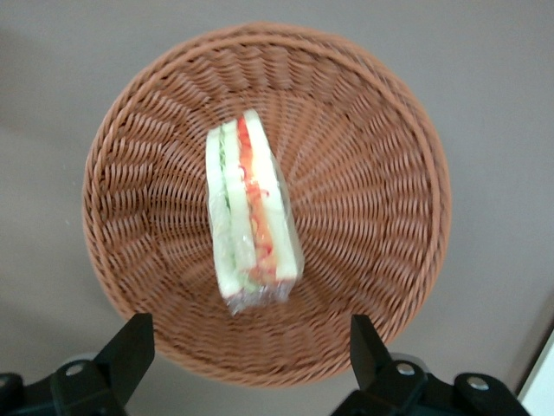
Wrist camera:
**How far does the spot at (247, 149) lie from the point of view of this shot in cm? Round it. Format: JSON**
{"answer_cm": 24}

**Please verify whether the lens is less than 20 cm from the spot at (32, 255). Format: JSON**
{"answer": false}

**The sandwich at (249, 217) is how far from the camera in cm? Round it. Format: JSON**
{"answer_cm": 21}

**From the sandwich at (249, 217), how far is the basket at (406, 173) in cm? Round it. Format: JSON**
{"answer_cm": 14}

**Guess how far the basket at (406, 173) is from the lens. (Unit: cm) Round it. Format: JSON**
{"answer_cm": 28}

